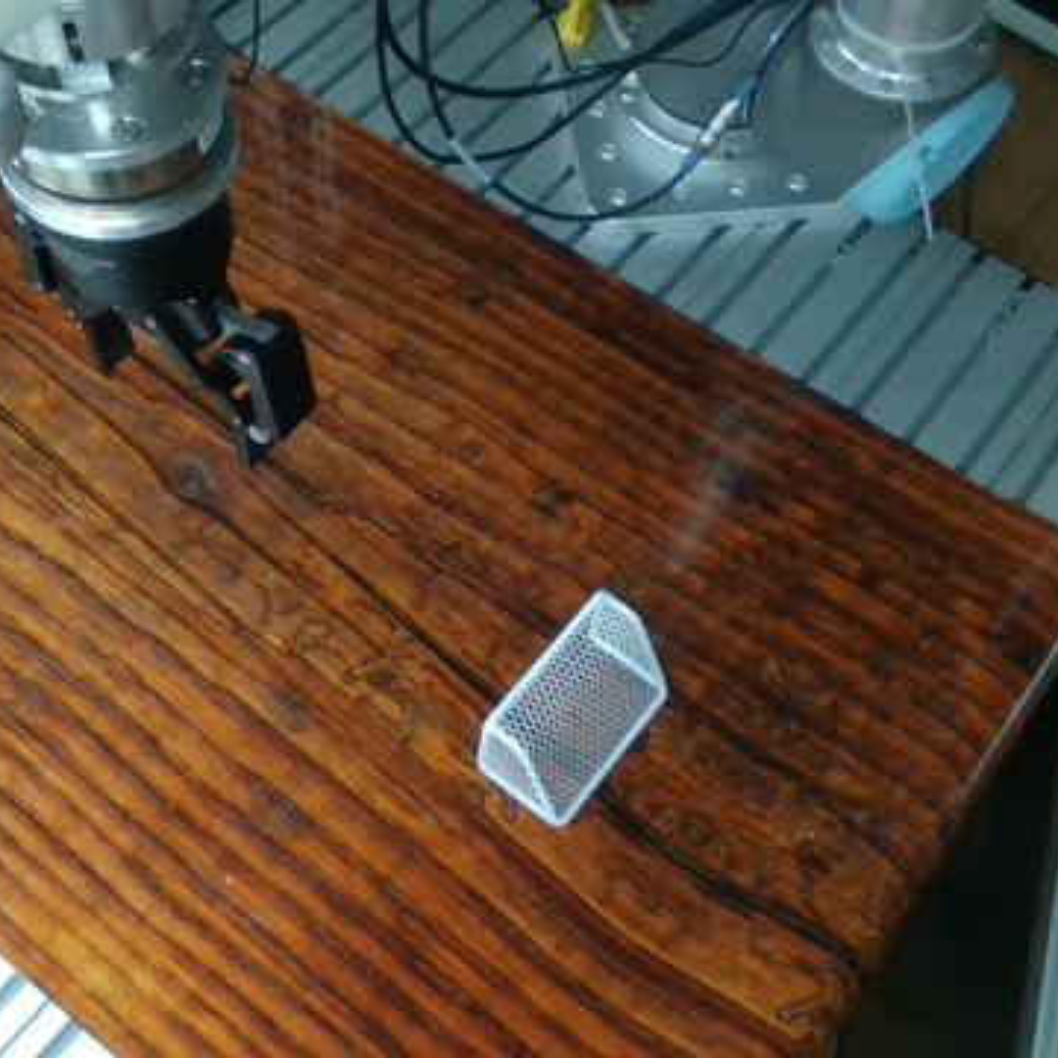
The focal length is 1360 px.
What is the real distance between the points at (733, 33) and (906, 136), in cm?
14.3
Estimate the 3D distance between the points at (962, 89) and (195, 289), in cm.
53.6
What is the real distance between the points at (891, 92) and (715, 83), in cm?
14.9
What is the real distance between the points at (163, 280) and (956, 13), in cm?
51.5
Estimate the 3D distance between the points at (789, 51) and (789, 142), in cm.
5.9
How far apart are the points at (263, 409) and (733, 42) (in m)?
0.521
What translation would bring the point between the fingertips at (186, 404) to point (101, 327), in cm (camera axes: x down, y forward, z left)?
-3.5, -1.3, 3.7
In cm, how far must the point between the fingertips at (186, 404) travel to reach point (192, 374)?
7.5
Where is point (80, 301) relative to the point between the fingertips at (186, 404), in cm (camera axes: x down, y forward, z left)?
-4.0, -5.4, 3.6
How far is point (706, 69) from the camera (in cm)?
94.0
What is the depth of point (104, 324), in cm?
63.6
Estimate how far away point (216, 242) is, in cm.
53.0
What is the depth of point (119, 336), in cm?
65.1
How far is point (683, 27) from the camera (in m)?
0.936
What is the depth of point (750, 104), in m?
0.926
